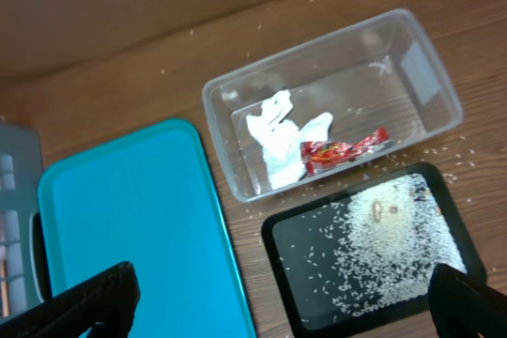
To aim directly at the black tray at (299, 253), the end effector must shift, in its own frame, down.
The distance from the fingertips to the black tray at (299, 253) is 0.39 m.
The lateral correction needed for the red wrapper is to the right.
